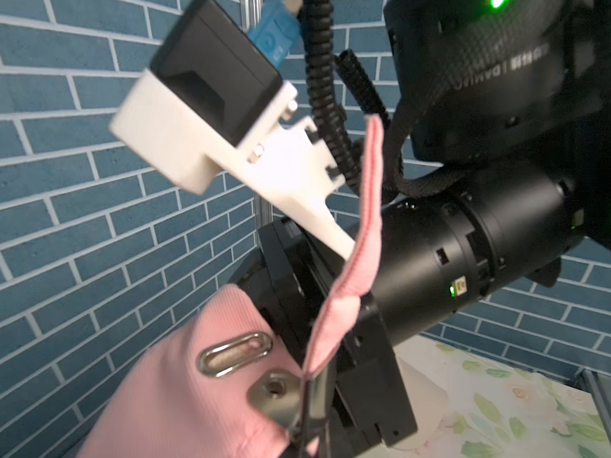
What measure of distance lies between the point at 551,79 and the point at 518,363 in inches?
28.20

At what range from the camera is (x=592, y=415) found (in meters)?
0.474

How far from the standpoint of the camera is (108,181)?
0.430 meters

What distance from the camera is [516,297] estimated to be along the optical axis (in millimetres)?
566

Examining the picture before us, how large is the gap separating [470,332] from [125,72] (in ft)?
2.553

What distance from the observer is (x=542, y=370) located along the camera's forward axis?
0.591 m

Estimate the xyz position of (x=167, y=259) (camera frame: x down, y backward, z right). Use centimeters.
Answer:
(5.6, -54.8, -25.6)

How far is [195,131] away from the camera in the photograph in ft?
0.288

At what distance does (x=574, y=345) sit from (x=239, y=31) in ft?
2.495

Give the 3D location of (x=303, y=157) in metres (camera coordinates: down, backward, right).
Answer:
(-0.024, -0.107, -0.001)

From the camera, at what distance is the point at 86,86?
38.8 cm

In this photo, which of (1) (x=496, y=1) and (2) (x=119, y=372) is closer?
(1) (x=496, y=1)

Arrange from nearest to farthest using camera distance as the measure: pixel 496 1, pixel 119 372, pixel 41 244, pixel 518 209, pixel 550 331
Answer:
1. pixel 496 1
2. pixel 518 209
3. pixel 41 244
4. pixel 119 372
5. pixel 550 331

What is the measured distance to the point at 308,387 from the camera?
8.0 cm

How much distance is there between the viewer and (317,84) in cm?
10.1

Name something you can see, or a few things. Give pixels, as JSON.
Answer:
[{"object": "silver metal buckle", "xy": [270, 394]}]

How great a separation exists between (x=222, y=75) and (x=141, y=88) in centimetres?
2.2

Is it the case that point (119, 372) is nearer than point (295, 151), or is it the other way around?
point (295, 151)
